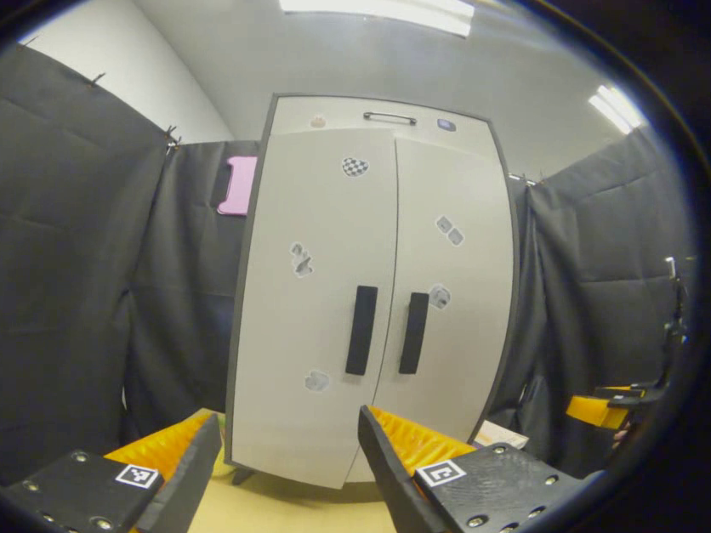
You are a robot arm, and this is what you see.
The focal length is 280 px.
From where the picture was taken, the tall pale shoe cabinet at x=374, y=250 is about 445 millimeters away.
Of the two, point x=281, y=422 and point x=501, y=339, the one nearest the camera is point x=281, y=422.
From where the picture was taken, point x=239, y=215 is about 1014 millimeters away.
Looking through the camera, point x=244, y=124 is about 2417 millimeters away.
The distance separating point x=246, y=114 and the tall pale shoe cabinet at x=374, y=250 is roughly 2769 millimeters.
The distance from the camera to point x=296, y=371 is 410 millimeters.
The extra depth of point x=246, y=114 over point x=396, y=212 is 1791 millimeters.
